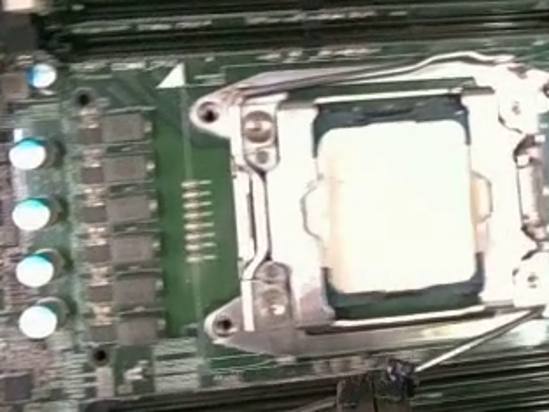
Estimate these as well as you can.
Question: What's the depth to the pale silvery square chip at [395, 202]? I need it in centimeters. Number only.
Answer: 18.1

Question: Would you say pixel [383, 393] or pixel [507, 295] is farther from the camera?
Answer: pixel [507, 295]

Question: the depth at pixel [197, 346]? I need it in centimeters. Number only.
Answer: 18.9

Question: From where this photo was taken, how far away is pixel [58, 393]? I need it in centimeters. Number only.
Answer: 18.8

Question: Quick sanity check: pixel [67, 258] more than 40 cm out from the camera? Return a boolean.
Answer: false

